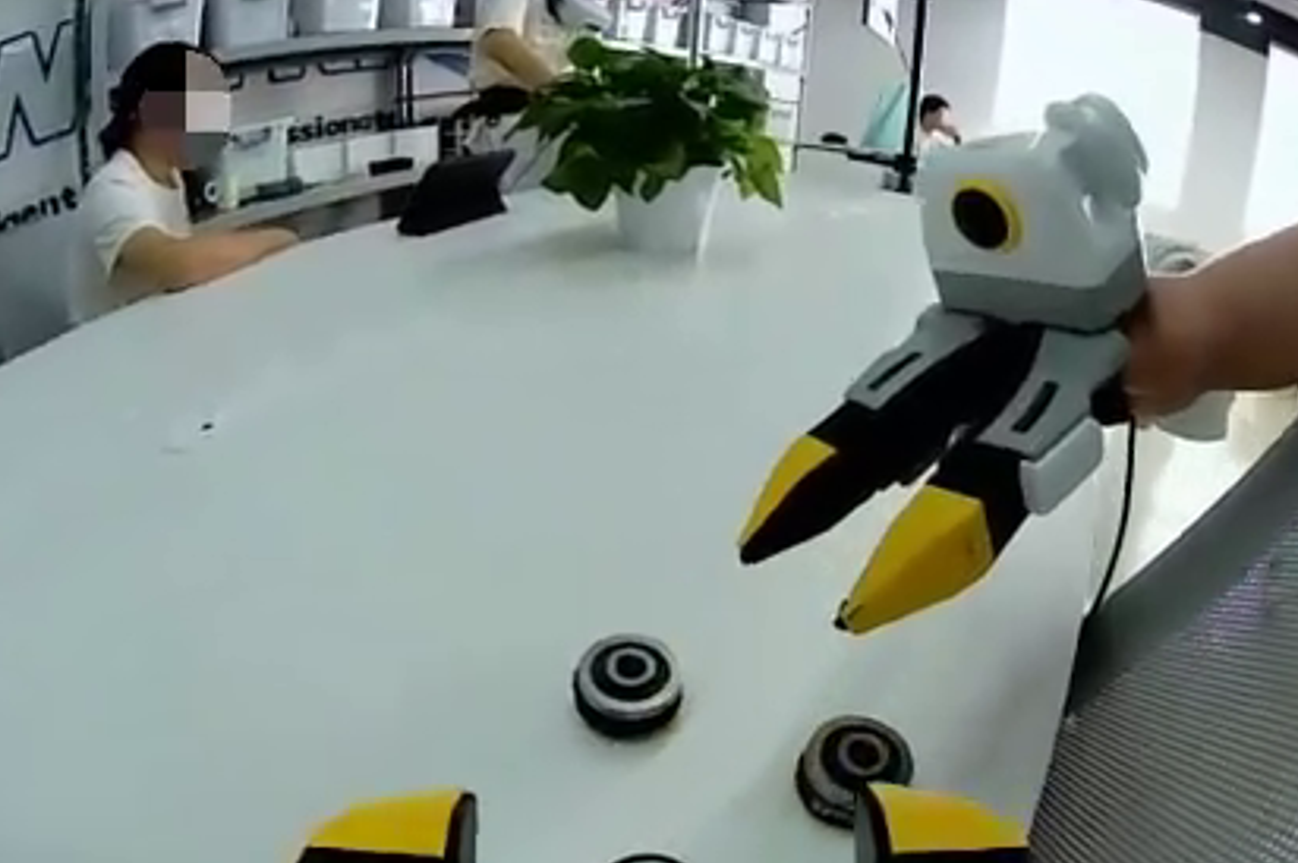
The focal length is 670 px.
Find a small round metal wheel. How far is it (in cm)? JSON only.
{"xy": [628, 685], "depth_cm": 24.8}
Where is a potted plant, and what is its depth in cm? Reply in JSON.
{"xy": [650, 127], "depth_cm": 73.6}
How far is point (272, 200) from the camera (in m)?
1.682
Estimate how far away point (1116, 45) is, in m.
3.129
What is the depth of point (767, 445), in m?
0.448
